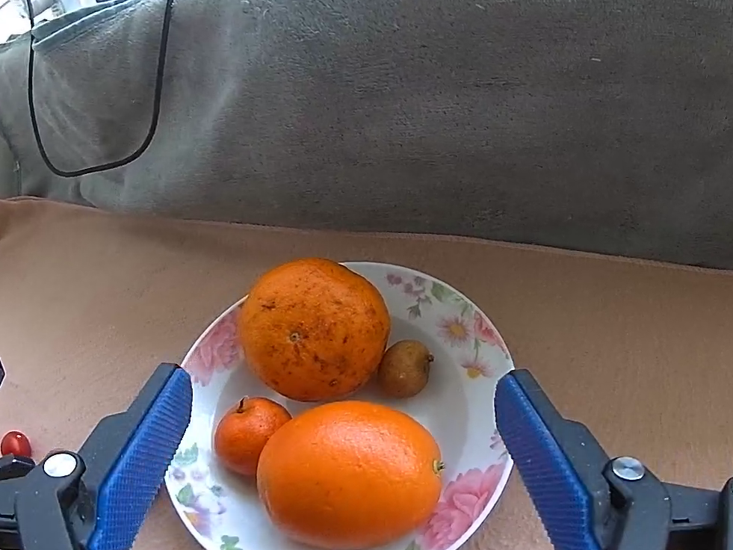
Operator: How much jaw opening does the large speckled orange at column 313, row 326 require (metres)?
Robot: Roughly 0.071 m.
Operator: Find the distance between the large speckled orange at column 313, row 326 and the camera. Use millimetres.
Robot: 207 mm from the camera.
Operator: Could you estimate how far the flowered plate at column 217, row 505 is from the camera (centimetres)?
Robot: Approximately 19.2 cm.
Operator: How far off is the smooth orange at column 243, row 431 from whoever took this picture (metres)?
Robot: About 0.200 m.
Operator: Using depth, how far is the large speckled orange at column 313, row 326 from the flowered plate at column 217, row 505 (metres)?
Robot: Roughly 0.101 m in a straight line.
